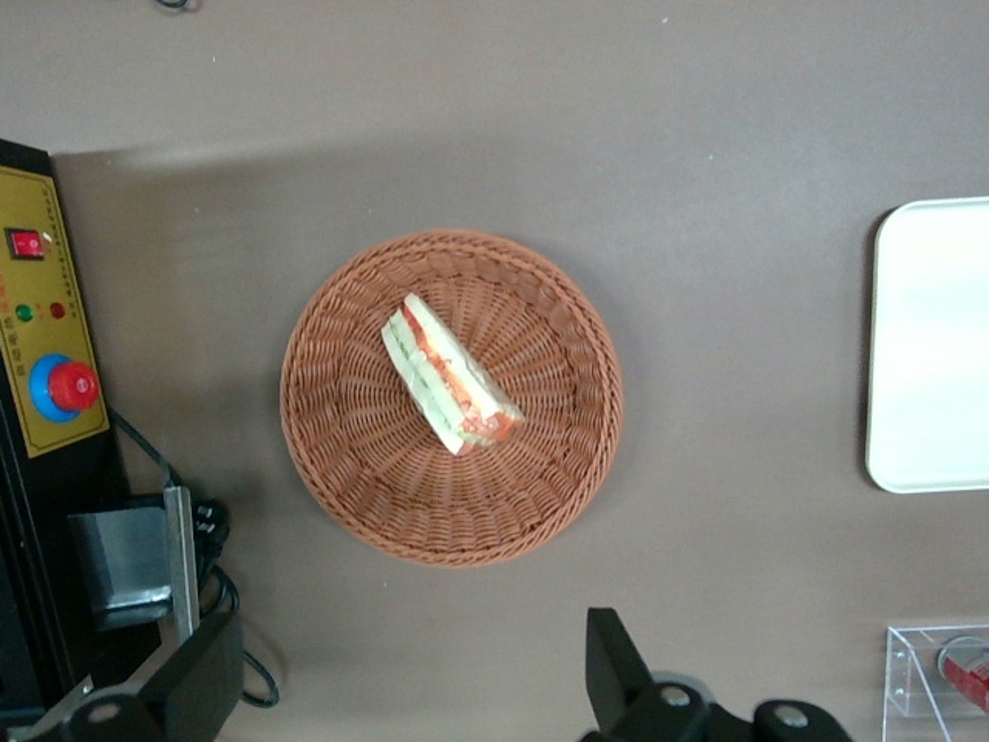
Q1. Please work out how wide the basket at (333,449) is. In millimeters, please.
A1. Roughly 293 millimeters.

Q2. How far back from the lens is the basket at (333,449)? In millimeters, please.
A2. Roughly 549 millimeters.

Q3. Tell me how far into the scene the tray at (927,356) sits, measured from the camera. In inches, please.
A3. Roughly 21 inches.

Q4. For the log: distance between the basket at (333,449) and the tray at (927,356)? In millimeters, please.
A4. Roughly 551 millimeters.

